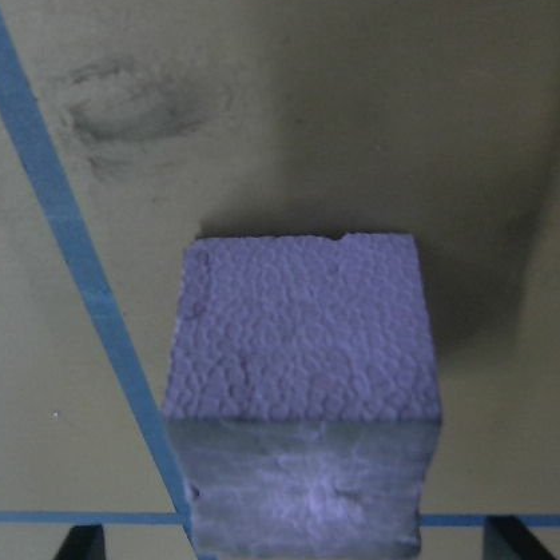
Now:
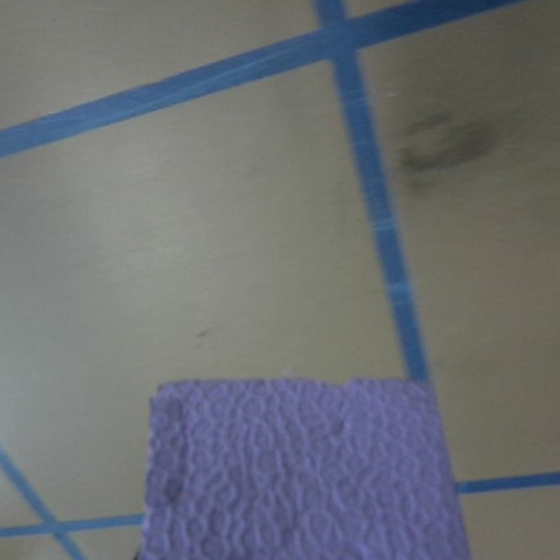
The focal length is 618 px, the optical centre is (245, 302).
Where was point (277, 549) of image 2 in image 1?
moved
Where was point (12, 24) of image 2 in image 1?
out of view
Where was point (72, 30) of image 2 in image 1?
out of view
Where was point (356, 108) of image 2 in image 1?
out of view
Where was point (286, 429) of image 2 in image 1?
moved
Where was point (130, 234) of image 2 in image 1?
out of view
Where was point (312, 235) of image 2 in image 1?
out of view
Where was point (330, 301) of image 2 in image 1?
[8, 304]
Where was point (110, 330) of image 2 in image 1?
out of view
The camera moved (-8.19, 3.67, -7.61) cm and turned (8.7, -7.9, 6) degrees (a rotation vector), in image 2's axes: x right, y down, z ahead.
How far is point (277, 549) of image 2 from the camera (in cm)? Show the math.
In image 1: it moved, so can't triangulate
Depth ≈ 10.4 cm
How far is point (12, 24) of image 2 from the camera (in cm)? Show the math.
In image 1: out of view, so can't triangulate
Depth ≈ 21.9 cm
